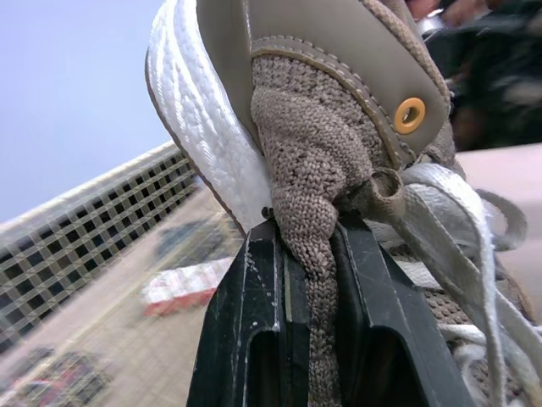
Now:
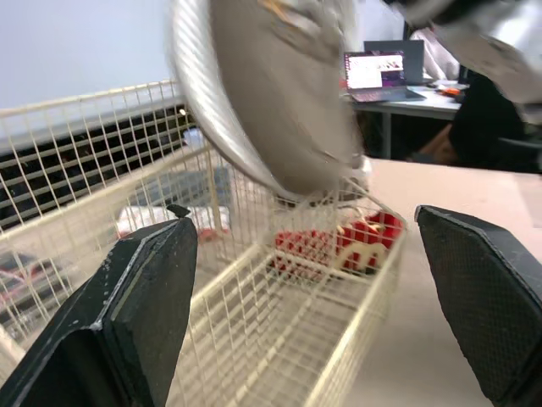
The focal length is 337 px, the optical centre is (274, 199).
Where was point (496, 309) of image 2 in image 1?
on the gripper
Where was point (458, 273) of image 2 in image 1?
on the gripper
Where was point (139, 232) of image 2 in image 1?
on the gripper
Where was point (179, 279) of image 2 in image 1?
on the gripper
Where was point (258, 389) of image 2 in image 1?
out of view
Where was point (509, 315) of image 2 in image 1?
on the gripper
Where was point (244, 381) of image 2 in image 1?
out of view
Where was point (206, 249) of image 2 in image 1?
hidden
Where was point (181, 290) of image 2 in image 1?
on the gripper
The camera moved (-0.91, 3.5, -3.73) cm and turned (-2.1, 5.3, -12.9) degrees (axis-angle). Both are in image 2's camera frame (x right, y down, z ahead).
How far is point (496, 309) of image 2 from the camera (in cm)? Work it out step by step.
Match in image 1: it moves with the camera, so can't triangulate
Estimated depth ~ 6.6 cm
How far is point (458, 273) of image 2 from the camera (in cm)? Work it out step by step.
Match in image 1: it moves with the camera, so can't triangulate
Estimated depth ~ 7.9 cm
